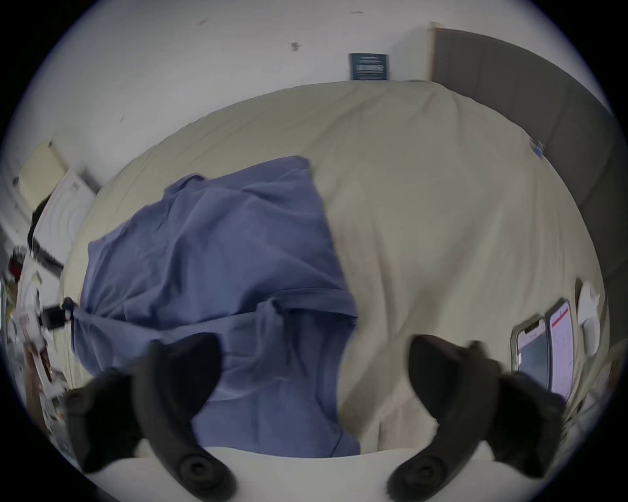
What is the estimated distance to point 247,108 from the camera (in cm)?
41.9

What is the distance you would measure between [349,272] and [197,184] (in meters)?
0.252

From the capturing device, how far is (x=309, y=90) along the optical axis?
1.441ft

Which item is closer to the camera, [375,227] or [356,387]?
[356,387]

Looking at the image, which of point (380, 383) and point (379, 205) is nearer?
point (380, 383)

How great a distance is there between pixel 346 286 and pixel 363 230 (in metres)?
0.057

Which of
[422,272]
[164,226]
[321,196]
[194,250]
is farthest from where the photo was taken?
[164,226]

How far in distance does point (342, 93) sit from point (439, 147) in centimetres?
33.4

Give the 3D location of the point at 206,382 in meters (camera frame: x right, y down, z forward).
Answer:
(-0.066, 0.080, 0.082)

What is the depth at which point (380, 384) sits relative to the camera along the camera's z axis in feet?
0.363

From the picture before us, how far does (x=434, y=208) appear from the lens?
0.557ft

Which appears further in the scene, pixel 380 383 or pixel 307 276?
pixel 307 276

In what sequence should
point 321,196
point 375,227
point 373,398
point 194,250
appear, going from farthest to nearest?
point 194,250 > point 321,196 > point 375,227 > point 373,398

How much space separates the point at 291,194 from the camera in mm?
190

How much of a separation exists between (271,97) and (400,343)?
2.228 ft

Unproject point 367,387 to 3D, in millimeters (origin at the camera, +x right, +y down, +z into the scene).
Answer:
(40, 102, 111)

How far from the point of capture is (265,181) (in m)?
0.209

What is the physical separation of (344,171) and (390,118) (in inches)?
7.47

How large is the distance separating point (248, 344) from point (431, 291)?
7.03 inches

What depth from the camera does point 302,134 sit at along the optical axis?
26.8cm

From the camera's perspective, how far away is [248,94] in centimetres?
61.2

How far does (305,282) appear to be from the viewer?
175mm

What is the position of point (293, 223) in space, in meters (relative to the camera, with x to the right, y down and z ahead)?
(-0.020, -0.027, 0.181)
